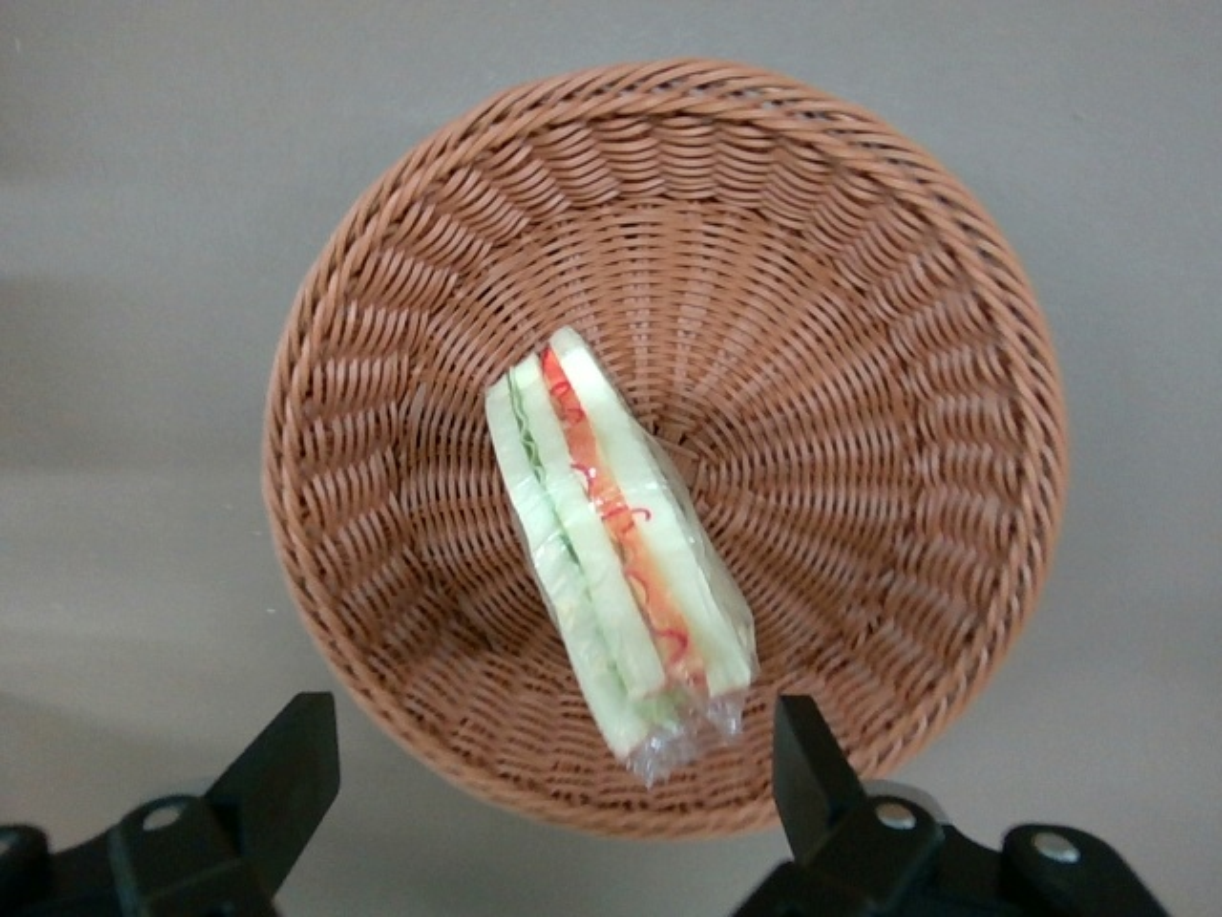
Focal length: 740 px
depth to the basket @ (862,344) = 296 mm
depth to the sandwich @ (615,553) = 235 mm
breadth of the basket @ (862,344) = 289 mm
